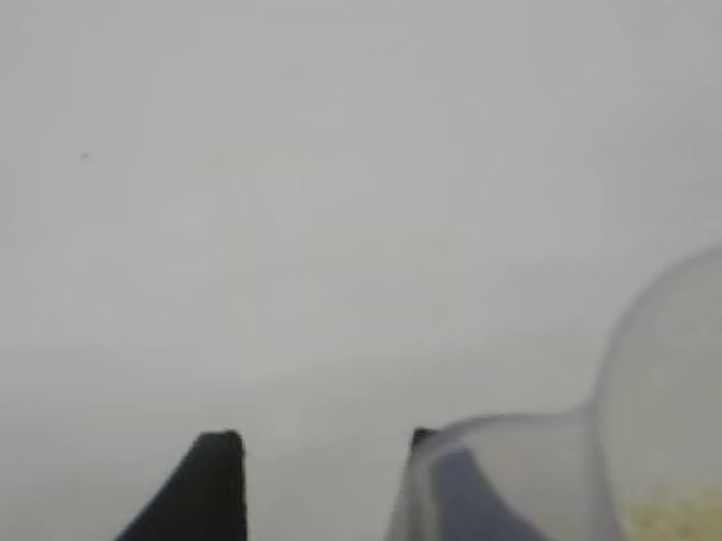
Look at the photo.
The camera's distance to the spot at (114, 345) comes out to 8.5 in.
The camera's distance to the spot at (224, 177) comes out to 10.3 in.
The camera's distance to the spot at (74, 449) comes out to 7.7 in.
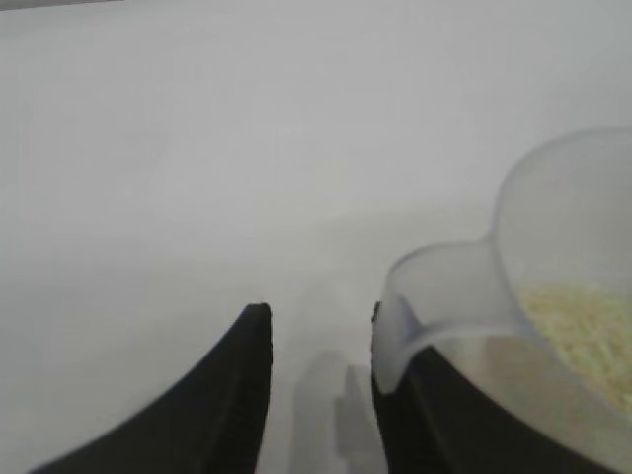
The camera's distance to the spot at (257, 153) comes out to 9.4 in.
The camera's distance to the spot at (7, 273) comes out to 7.6 in.
The camera's distance to the spot at (62, 207) comes out to 8.5 in.
